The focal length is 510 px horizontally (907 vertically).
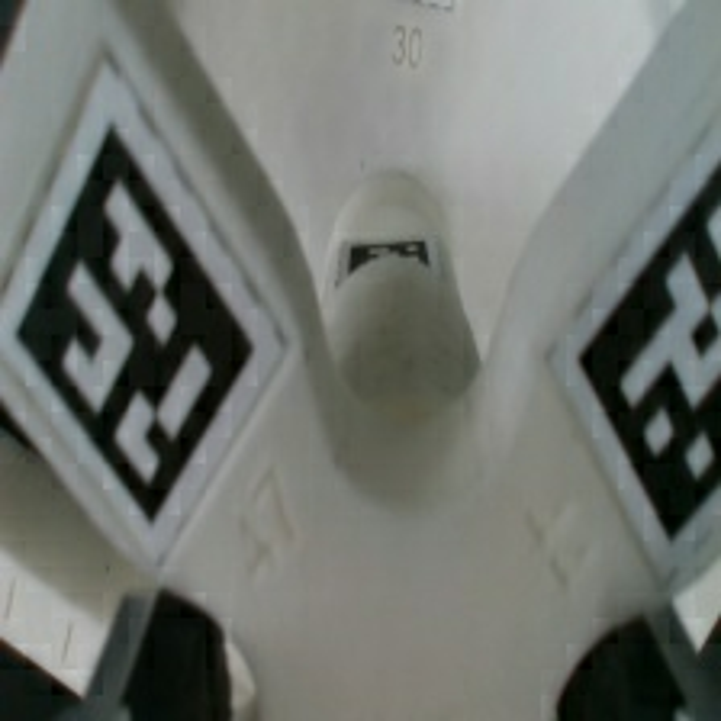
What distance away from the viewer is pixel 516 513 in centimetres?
6.5

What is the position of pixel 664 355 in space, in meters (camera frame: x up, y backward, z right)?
(0.000, -0.059, 0.034)

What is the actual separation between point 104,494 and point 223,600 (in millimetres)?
17

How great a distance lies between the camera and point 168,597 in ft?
0.230

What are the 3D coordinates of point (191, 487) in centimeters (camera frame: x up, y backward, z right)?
(-1.0, -6.5, -2.2)

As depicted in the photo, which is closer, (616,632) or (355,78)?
(616,632)

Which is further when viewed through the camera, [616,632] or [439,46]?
[439,46]

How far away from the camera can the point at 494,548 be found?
6.6 cm

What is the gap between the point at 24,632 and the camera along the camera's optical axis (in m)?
0.174

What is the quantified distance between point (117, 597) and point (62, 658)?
0.80 inches

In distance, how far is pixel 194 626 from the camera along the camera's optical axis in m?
0.069

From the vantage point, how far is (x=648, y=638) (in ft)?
0.216

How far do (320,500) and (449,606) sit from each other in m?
0.019

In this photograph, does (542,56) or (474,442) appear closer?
(474,442)

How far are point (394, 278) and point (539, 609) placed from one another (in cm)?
5.6

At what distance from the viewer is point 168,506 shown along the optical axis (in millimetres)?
65

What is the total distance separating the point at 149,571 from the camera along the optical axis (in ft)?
0.222

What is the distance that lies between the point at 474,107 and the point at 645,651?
0.371 ft

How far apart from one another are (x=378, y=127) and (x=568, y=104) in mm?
58

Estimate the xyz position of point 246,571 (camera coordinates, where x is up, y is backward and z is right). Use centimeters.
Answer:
(-1.6, -6.8, -1.6)

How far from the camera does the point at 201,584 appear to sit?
0.068 metres
